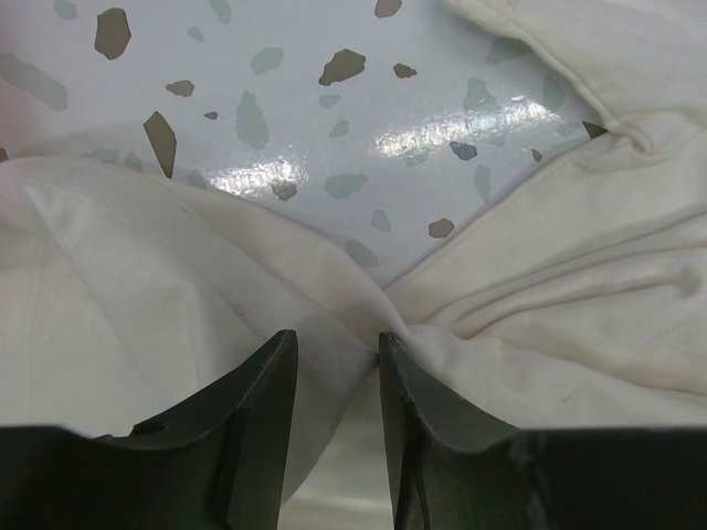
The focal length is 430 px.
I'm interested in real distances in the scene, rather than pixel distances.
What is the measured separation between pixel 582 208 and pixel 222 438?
15.9 cm

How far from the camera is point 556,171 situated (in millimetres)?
167

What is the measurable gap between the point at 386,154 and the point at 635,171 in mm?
98

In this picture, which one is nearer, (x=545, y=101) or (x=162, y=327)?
(x=162, y=327)

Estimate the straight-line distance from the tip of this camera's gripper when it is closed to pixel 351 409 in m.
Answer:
0.03

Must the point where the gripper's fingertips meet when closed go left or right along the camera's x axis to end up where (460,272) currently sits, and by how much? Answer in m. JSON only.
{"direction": "right", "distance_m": 0.049}

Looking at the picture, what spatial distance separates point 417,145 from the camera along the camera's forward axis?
0.17m

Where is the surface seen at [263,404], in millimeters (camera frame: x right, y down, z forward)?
(-21, 29, 91)

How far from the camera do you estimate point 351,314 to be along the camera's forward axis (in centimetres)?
16.0

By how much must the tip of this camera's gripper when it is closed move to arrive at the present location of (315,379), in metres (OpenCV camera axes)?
(-0.008, 0.014, 0.001)

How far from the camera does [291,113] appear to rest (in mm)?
169

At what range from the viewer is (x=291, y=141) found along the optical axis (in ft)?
0.56

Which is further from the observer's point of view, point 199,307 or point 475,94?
point 475,94

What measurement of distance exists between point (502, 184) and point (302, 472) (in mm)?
130

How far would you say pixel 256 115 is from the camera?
17.0 cm

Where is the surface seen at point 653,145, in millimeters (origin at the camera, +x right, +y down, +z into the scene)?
(108, -46, 158)

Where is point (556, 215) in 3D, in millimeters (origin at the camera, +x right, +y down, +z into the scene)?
(77, -21, 170)

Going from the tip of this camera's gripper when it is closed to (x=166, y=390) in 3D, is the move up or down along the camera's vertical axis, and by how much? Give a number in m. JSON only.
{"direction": "down", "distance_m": 0.019}

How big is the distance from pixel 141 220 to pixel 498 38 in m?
0.14

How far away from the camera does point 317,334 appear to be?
0.498ft

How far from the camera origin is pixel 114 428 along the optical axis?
0.654ft

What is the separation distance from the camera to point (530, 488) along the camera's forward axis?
0.03 metres

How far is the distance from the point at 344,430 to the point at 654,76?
0.548 ft

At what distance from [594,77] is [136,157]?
0.18 m

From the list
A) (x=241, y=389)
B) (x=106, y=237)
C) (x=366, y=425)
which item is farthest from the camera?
(x=366, y=425)

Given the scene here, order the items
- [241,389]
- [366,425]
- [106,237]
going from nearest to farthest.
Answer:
[241,389] → [106,237] → [366,425]
